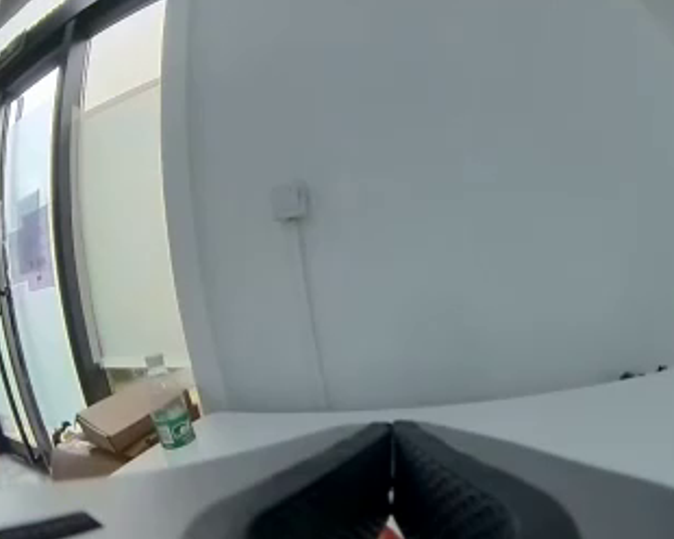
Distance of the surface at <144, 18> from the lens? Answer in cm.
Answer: I'd estimate 126.3 centimetres.
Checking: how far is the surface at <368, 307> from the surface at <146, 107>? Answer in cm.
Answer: Estimated: 129.0 centimetres.
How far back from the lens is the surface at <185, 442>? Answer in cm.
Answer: The surface at <185, 442> sits about 54.3 centimetres away.
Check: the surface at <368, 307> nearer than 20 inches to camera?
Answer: Nope
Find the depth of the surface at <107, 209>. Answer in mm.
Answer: Maybe 1363 millimetres.
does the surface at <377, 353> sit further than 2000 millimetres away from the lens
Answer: Nope
